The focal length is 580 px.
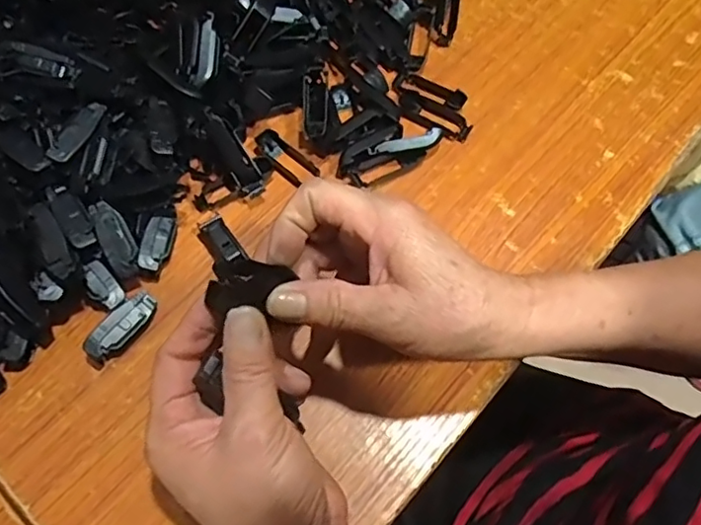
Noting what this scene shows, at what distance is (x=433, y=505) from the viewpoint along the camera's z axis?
0.45 metres

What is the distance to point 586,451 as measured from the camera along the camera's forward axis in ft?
1.30

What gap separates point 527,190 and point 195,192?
0.23 metres

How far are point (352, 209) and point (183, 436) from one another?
0.13 meters

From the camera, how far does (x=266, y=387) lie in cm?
26.3

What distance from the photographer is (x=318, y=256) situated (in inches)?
12.39

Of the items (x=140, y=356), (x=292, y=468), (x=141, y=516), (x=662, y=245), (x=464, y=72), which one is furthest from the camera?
(x=662, y=245)

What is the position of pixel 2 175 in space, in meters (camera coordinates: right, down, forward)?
(-0.208, -0.052, 0.349)

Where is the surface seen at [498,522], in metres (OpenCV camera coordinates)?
(0.097, 0.171, 0.385)

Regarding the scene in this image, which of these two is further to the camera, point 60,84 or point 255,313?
point 60,84

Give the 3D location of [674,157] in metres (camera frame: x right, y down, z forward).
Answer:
(0.233, -0.076, 0.419)

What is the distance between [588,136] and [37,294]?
15.06 inches

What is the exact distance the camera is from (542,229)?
39.6 centimetres

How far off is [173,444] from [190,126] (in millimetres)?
219

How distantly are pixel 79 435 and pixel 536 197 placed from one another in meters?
0.33

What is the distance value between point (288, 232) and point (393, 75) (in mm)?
213

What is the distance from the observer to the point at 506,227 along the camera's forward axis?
39.6 cm

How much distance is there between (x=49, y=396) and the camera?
34.3 centimetres

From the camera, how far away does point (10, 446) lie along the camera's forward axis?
13.02 inches

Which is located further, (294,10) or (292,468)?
(294,10)

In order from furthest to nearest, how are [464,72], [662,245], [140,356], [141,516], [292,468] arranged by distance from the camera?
[662,245]
[464,72]
[140,356]
[141,516]
[292,468]

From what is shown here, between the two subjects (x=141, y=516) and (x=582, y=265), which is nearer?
(x=141, y=516)

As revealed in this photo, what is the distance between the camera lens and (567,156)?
0.42 m
